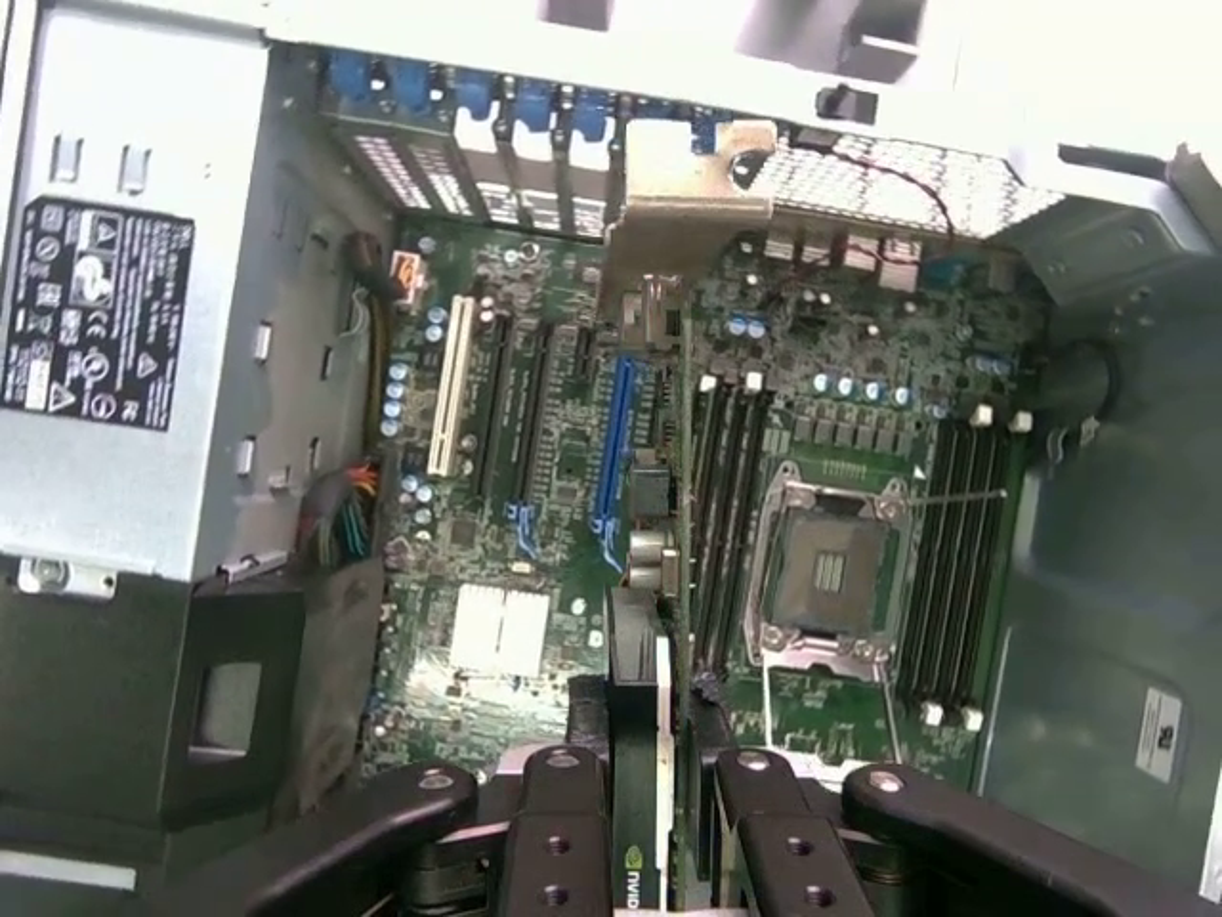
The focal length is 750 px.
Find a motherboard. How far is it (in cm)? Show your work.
Pixel: (854, 469)
Endpoints: (400, 493), (1008, 531)
Apparent size = sqrt((1008 - 400)^2 + (531 - 493)^2) = 609 px
Real size: about 30.3 cm
Distance from the camera = focal length * real size / apparent size = 750 * 30.3 / 609 = 37.3 cm
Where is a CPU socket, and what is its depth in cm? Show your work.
Pixel: (825, 545)
Endpoints: (812, 666), (838, 490)
Apparent size = sqrt((838 - 812)^2 + (666 - 490)^2) = 178 px
Real size: about 8.7 cm
Distance from the camera = focal length * real size / apparent size = 750 * 8.7 / 178 = 36.7 cm
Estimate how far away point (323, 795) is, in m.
0.316
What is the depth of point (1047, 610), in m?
0.346
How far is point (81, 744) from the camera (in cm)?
22.3
